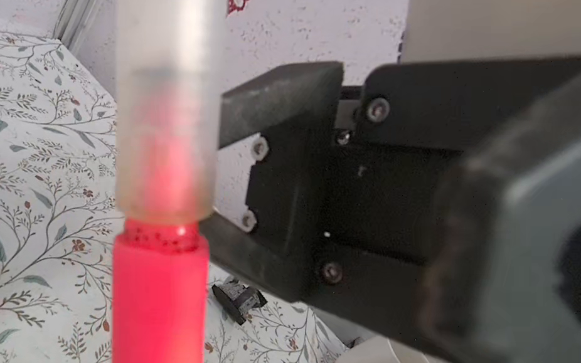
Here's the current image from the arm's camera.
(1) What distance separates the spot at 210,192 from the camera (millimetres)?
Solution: 64 millimetres
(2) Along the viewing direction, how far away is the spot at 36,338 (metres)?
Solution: 0.299 metres
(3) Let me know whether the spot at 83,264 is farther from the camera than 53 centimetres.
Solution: no
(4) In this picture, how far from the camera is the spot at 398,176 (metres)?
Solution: 0.131 metres
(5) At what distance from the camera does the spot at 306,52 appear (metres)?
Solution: 0.674 metres
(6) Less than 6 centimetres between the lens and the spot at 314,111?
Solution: no
